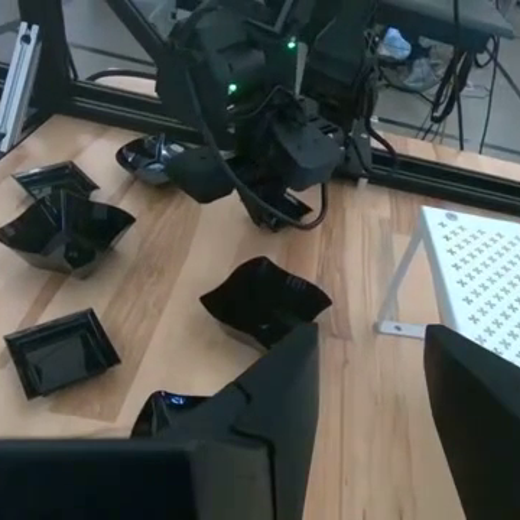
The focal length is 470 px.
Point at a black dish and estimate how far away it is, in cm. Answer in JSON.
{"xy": [62, 236], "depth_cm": 43.2}
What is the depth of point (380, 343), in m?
0.442
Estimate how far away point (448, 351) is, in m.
0.090
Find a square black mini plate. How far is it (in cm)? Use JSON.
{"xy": [62, 353], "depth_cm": 35.3}
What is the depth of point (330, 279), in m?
0.492
